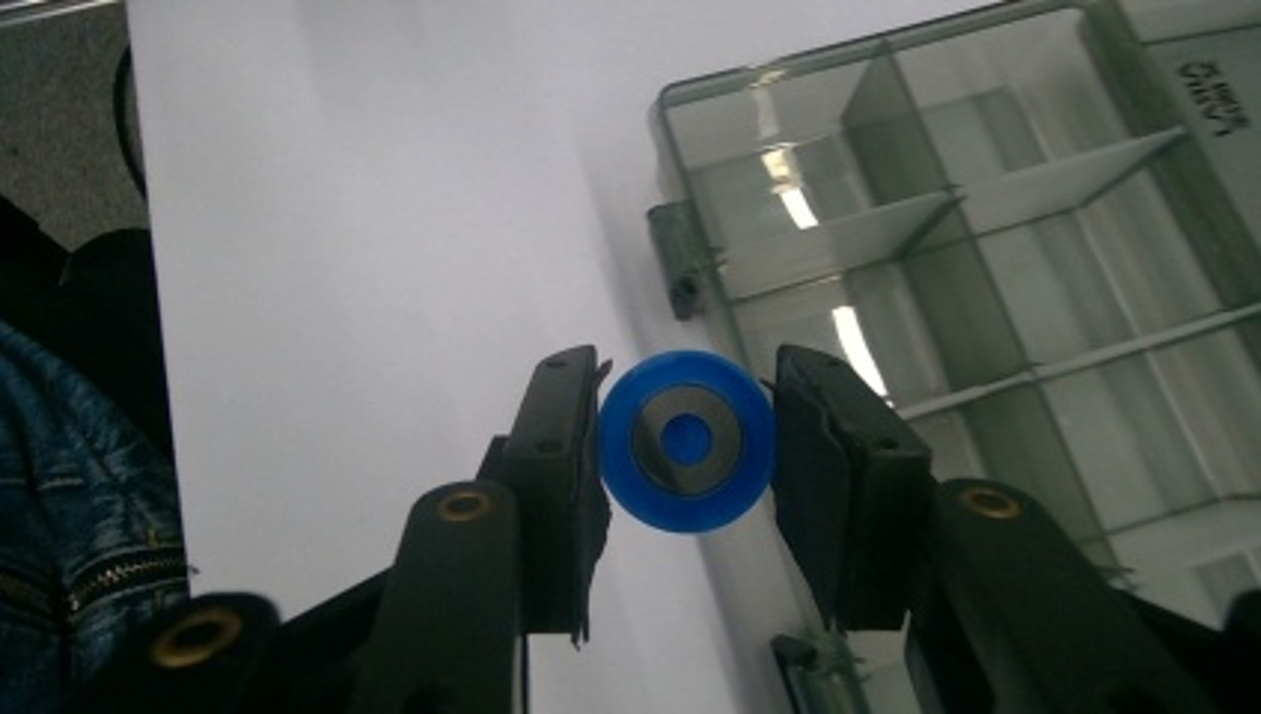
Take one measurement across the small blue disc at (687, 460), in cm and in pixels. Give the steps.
Physical span ≈ 2.5 cm
Edge pixels: (687, 352), (687, 531)
Span in pixels = 531 - 352 = 179 px
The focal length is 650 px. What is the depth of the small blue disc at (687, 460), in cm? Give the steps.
Depth = focal length × physical span / span in pixels = 650 × 2.5 / 179 = 9.1 cm
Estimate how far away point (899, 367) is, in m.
0.19
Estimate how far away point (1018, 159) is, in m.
0.21
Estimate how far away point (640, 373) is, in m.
0.09
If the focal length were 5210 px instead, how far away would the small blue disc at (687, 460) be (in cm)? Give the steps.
Depth = focal length × physical span / span in pixels = 5210 × 2.5 / 179 = 72.8 cm
